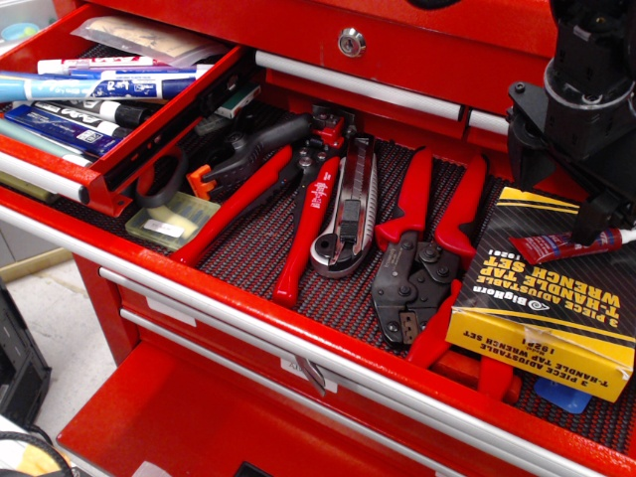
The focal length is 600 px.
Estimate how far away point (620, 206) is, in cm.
30.8
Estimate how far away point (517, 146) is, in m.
0.35
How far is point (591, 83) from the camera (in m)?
0.27
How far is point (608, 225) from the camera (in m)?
0.32
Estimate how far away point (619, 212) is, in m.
0.31
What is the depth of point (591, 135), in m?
0.29
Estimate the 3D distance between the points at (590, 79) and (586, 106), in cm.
1.3
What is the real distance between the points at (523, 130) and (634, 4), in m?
0.13
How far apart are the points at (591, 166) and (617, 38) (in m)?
0.08
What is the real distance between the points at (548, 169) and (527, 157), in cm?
3.3
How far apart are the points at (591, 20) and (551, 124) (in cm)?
6.9
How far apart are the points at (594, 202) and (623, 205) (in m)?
0.01
